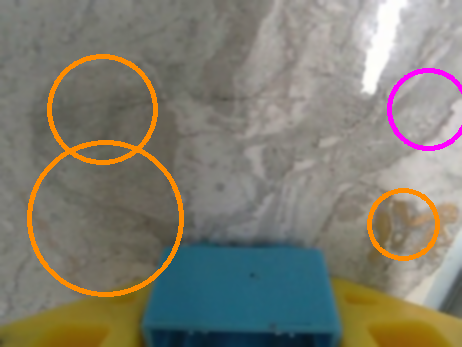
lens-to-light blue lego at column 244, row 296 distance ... 70mm
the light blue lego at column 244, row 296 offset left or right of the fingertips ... Right 1mm
